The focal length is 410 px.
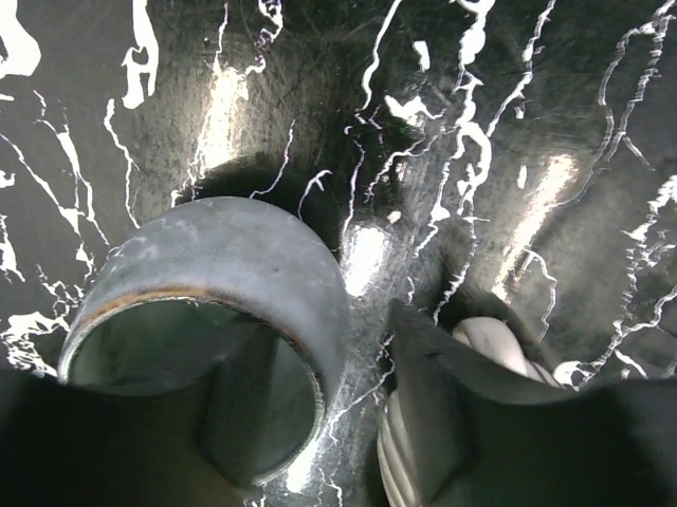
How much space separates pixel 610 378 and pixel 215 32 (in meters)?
0.267

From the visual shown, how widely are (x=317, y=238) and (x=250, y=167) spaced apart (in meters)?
0.046

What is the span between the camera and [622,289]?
8.20 inches

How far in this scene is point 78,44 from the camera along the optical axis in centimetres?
16.1

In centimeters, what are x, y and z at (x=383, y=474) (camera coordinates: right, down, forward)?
(2.1, 10.4, 19.6)

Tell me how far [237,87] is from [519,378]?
150 mm

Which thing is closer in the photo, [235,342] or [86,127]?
[235,342]

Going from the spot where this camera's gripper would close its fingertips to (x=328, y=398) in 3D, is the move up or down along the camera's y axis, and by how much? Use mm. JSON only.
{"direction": "down", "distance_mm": 25}

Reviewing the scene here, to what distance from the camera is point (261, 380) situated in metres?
0.117

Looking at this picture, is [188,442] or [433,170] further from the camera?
[433,170]

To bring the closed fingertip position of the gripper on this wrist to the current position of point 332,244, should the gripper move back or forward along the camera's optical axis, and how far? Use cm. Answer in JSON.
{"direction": "forward", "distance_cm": 4.8}

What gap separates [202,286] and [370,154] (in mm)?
100

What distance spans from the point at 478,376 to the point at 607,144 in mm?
152

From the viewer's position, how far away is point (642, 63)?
165mm

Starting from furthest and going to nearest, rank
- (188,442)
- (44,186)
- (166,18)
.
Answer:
(44,186) → (166,18) → (188,442)

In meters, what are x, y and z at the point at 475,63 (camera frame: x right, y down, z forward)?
(0.055, -0.078, 0.165)

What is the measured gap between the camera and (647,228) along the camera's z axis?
19.5 centimetres

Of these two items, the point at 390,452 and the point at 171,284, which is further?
the point at 390,452

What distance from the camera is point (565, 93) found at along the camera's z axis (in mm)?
170

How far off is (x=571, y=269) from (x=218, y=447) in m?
0.190

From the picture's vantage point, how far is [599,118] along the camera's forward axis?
174 mm

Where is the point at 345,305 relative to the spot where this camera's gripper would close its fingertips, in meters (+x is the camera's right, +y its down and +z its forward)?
(0.004, -0.001, 0.009)

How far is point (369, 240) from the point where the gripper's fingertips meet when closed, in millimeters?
57

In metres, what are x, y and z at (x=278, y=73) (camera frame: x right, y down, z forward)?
(-0.025, -0.075, 0.166)

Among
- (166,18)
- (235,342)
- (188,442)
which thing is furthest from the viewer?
(166,18)

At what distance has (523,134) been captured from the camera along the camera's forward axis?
177 millimetres

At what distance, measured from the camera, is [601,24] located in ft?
0.522
